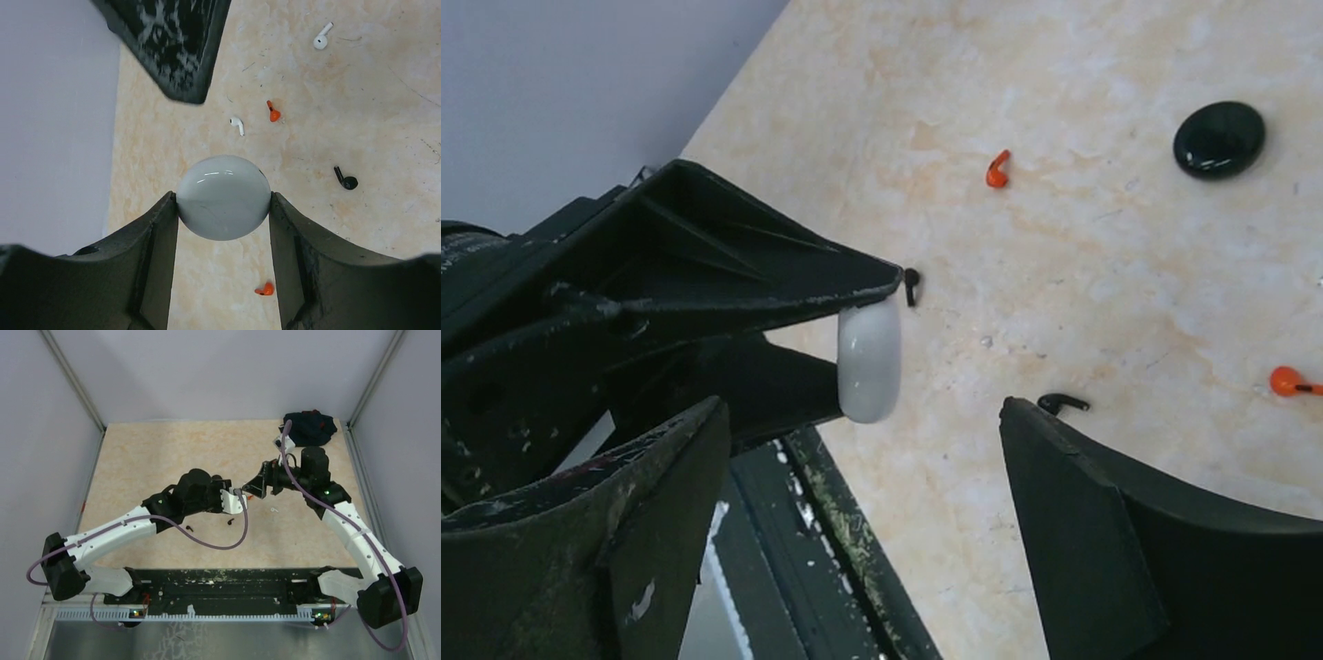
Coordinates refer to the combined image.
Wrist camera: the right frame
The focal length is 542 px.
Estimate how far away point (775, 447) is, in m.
0.495
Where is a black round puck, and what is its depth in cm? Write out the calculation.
Pixel: (1220, 137)
Edge pixels: (1218, 102), (1218, 179)
Size in the image = 179 - 102 = 77 px
Physical size ≈ 4.8 cm
Distance from the camera = focal length × physical size / size in the image = 542 × 4.8 / 77 = 33.8 cm
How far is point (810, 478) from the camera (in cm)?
47.7
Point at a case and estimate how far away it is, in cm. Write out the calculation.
Pixel: (870, 360)
Edge pixels: (836, 358), (901, 358)
Size in the image = 901 - 836 = 65 px
Physical size ≈ 2.0 cm
Distance from the camera = focal length × physical size / size in the image = 542 × 2.0 / 65 = 16.7 cm
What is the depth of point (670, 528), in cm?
10.4
